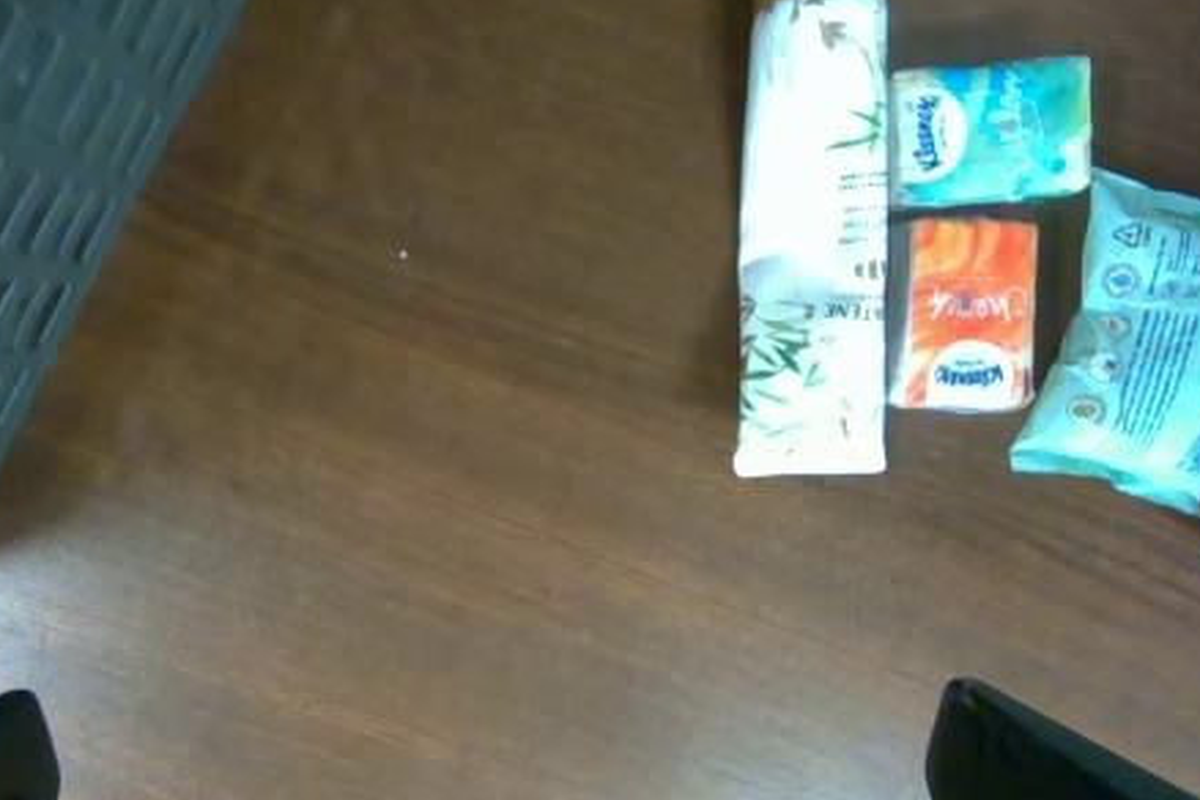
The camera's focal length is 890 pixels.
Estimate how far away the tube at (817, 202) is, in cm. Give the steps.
Actual span ≈ 5.3 cm
Edge pixels: (741, 202), (886, 202)
Span in the image = 886 - 741 = 145 px
Depth = focal length × actual span / span in the image = 890 × 5.3 / 145 = 32.5 cm
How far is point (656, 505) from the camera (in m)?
0.383
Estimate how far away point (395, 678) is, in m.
0.389
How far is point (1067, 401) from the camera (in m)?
0.346
